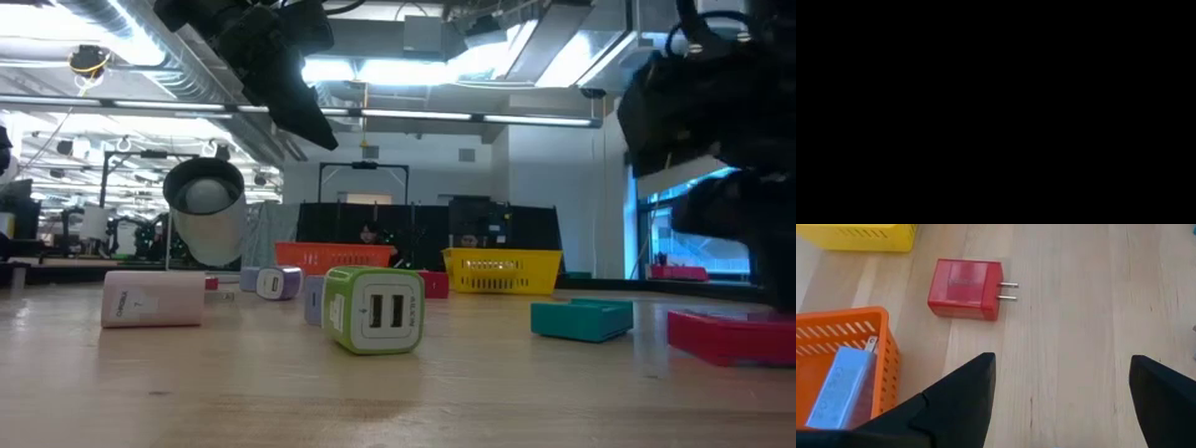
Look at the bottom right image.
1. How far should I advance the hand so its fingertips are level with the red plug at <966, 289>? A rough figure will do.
approximately 16 cm
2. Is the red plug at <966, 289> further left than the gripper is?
yep
